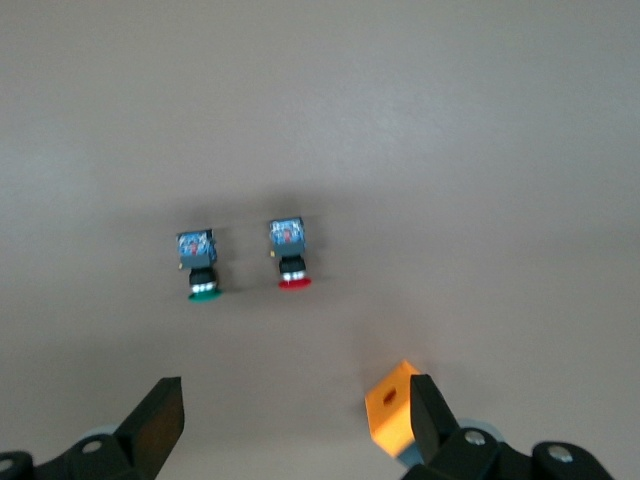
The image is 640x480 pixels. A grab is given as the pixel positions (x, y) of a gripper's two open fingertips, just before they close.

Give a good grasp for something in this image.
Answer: [[178, 265], [226, 260]]

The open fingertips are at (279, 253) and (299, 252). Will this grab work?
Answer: No

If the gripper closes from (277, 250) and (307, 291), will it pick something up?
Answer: No

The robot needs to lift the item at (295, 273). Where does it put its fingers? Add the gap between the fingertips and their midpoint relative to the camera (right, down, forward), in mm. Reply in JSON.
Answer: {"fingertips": [[264, 254], [314, 249]], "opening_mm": 58, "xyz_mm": [-37, 12, 443]}

